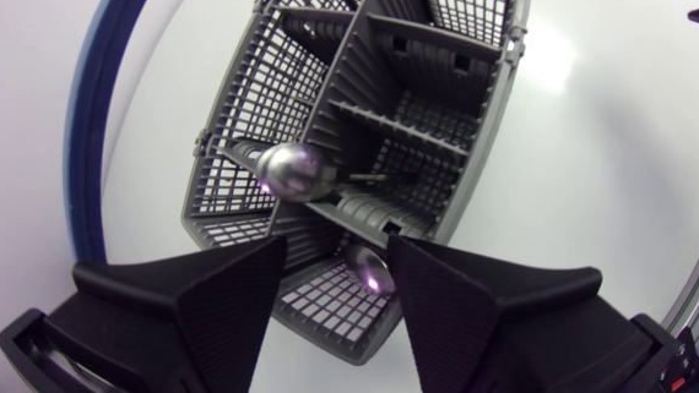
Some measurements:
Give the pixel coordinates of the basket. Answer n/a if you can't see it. (385, 107)
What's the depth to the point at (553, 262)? around 17.7 cm
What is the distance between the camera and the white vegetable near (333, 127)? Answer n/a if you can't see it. n/a
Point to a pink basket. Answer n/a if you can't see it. n/a
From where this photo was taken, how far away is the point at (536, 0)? around 16.4 cm
